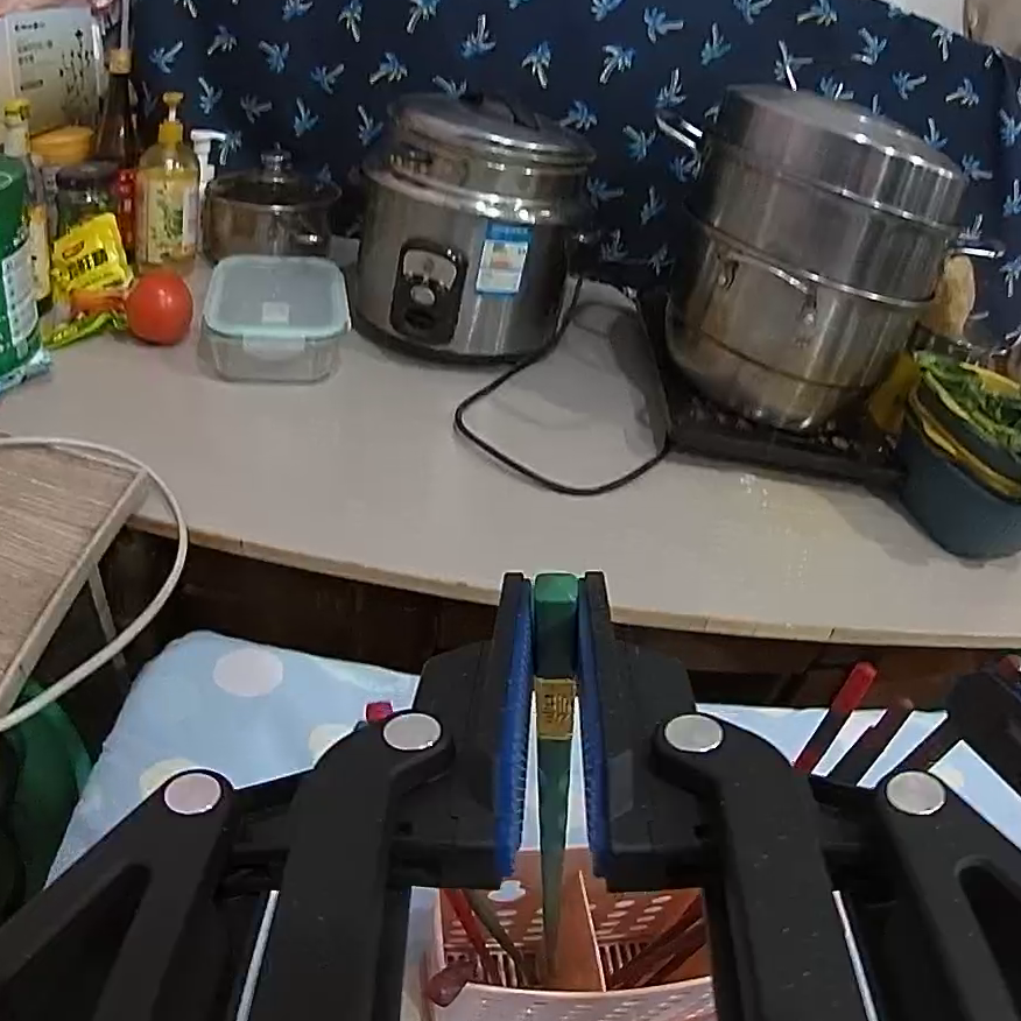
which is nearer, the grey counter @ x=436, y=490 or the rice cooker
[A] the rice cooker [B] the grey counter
B

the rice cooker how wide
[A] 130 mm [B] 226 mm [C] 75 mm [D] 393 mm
B

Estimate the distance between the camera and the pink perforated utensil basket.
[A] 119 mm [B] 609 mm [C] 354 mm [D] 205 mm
D

